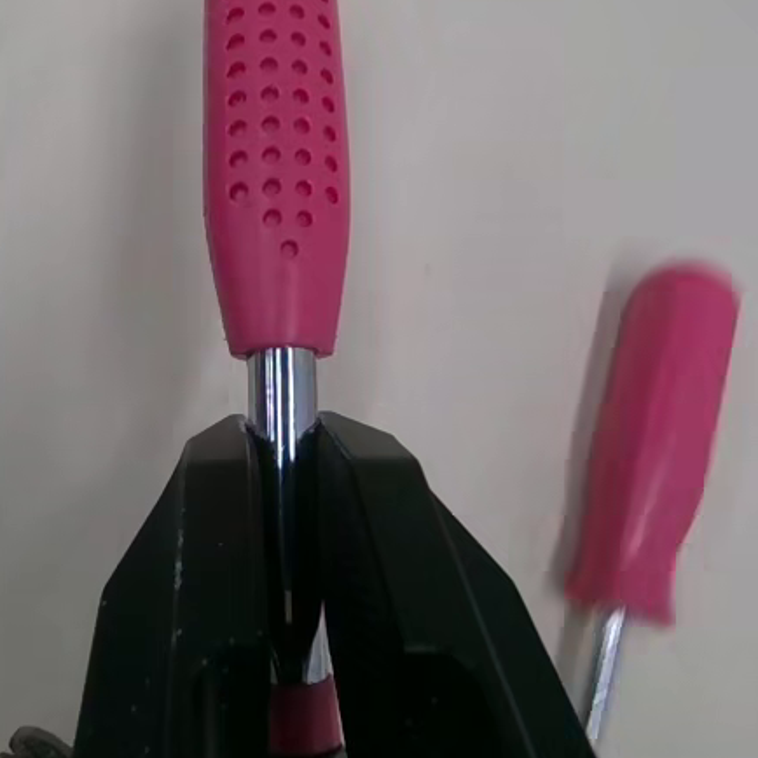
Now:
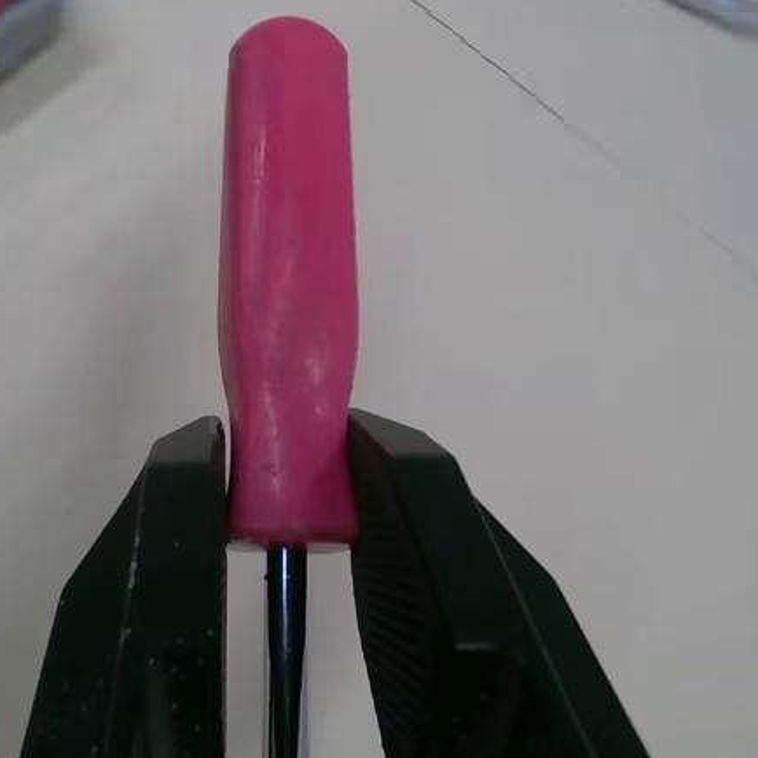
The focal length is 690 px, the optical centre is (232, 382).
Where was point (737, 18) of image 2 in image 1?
out of view
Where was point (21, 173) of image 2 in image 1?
out of view
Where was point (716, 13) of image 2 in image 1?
out of view
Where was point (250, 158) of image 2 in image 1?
moved
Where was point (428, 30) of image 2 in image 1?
out of view
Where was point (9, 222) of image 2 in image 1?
out of view
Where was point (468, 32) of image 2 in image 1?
out of view
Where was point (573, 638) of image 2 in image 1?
on the gripper
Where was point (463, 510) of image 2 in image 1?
on the gripper
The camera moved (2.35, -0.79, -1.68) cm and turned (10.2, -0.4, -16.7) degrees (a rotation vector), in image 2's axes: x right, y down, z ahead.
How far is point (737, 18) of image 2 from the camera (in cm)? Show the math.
In image 1: out of view, so can't triangulate
Depth ≈ 30.4 cm
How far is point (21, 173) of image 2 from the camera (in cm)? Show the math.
In image 1: out of view, so can't triangulate
Depth ≈ 18.5 cm
